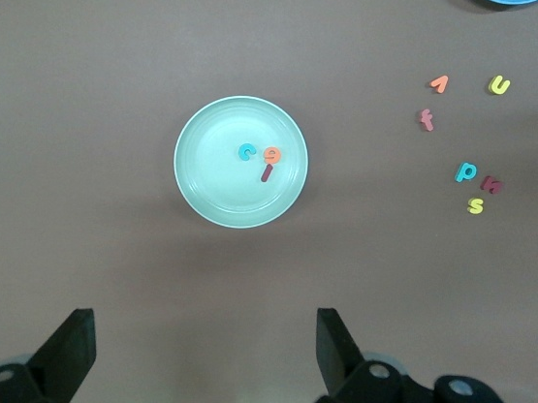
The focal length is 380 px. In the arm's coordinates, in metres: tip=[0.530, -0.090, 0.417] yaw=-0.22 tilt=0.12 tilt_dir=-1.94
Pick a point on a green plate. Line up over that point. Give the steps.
Green plate: pixel (220, 182)
Where the gripper would land: (228, 160)
Offset right in the image: about -0.012 m
Offset up in the image: about -0.032 m
Image right, in the arm's axes = (cos(yaw), sin(yaw)) = (cos(-0.22), sin(-0.22)) = (0.976, -0.218)
Image up, in the arm's axes = (-sin(yaw), cos(yaw)) = (0.218, 0.976)
Move = offset right * image right + offset up * image up = -0.012 * (0.976, -0.218) + (-0.032) * (0.218, 0.976) = (-0.019, -0.029) m
New position = tip + move = (0.530, -0.090) + (-0.019, -0.029) = (0.511, -0.119) m
Length of the move = sqrt((-0.019)^2 + (-0.029)^2) = 0.035 m
Lined up before moving (within 0.02 m)? 0.035 >= 0.02, so no
